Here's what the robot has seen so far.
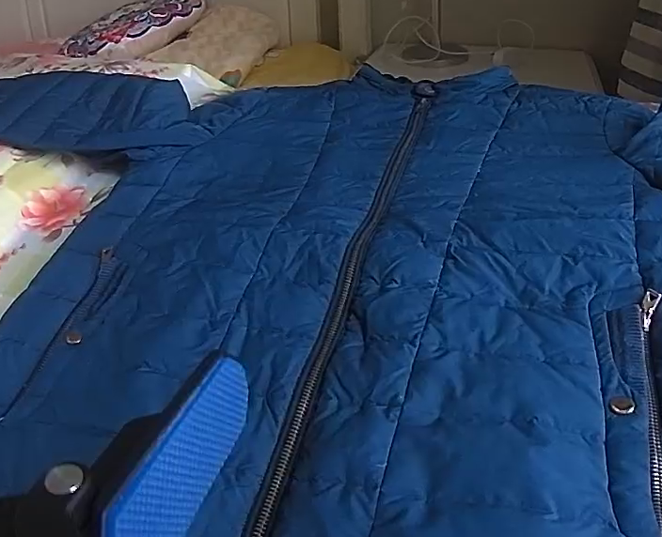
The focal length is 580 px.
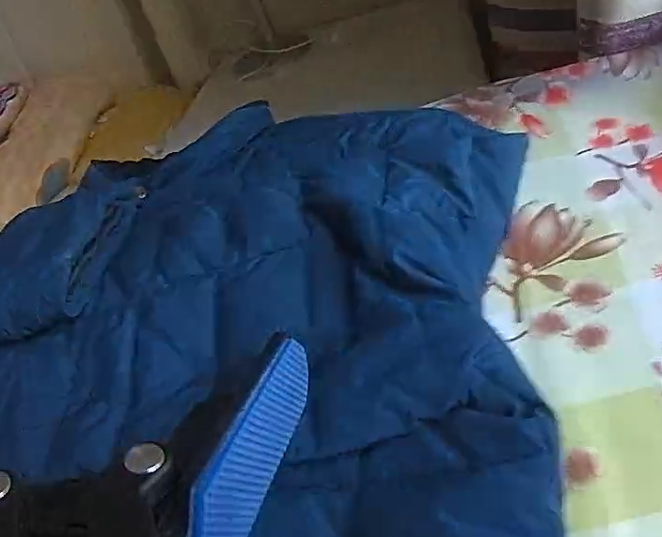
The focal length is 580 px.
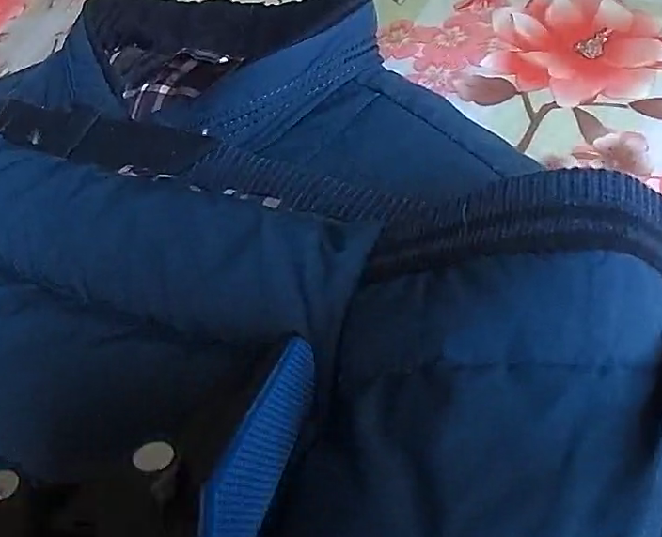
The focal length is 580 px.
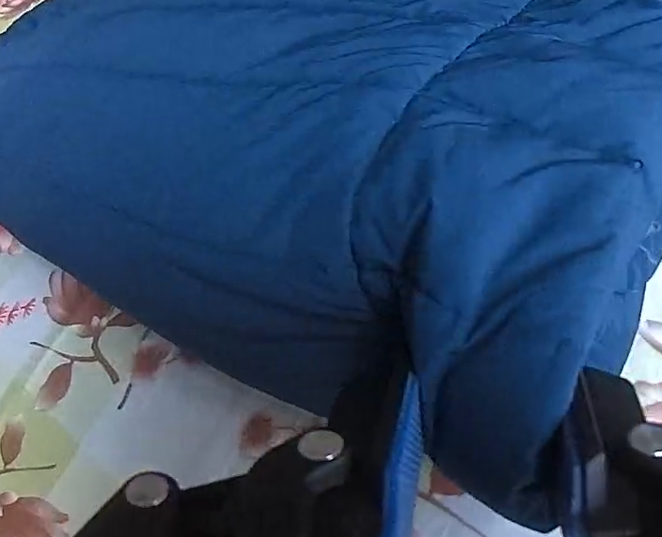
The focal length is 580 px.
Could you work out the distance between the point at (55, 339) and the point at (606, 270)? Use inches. 8.3
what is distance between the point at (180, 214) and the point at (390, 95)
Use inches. 2.4
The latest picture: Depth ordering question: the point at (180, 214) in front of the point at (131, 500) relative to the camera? No.
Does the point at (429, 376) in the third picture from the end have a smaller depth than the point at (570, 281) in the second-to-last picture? No.
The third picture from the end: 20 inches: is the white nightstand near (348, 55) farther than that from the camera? Yes.
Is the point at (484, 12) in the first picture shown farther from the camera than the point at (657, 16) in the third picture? Yes.
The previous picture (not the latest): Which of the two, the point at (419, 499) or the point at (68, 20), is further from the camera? point at (68, 20)
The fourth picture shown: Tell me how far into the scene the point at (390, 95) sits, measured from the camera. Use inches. 5.3
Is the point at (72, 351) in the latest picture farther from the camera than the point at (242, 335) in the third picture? Yes.
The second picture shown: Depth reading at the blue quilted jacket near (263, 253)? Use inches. 12.1
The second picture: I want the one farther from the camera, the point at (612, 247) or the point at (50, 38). point at (50, 38)
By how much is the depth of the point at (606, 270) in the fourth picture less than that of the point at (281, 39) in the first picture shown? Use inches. 49.7
